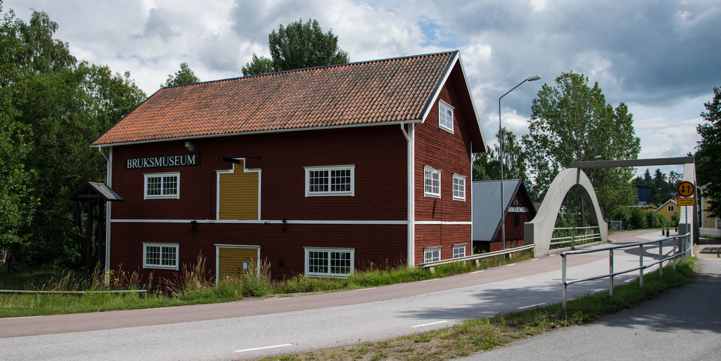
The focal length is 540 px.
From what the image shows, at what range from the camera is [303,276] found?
16.5 meters

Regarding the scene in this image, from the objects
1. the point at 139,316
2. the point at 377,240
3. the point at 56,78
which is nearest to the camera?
the point at 139,316

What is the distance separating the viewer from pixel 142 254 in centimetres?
2356

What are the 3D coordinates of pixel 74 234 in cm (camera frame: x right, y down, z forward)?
(-1941, 366, 3672)

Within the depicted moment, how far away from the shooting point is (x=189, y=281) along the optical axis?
16.0m

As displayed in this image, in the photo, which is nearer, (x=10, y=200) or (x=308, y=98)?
(x=308, y=98)

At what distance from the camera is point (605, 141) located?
50531mm

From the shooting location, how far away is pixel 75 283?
28.0m

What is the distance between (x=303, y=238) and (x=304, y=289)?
504 cm

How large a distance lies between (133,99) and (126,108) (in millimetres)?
1274

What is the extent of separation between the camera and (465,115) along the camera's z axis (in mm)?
24500

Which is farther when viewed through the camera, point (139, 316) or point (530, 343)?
point (139, 316)

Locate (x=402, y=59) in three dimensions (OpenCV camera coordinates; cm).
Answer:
(179, -513, 2291)

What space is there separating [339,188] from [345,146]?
153 centimetres

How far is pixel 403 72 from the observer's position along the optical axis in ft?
71.4

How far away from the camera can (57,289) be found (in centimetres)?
1742

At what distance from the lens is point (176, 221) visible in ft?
74.7

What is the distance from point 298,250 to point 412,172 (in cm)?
527

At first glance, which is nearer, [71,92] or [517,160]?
[71,92]

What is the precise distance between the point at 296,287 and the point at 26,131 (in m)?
27.4

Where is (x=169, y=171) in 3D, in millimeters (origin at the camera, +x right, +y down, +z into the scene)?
(-8198, -395, 23219)

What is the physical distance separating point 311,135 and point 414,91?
13.7 ft

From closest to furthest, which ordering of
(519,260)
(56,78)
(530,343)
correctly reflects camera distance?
(530,343) → (519,260) → (56,78)
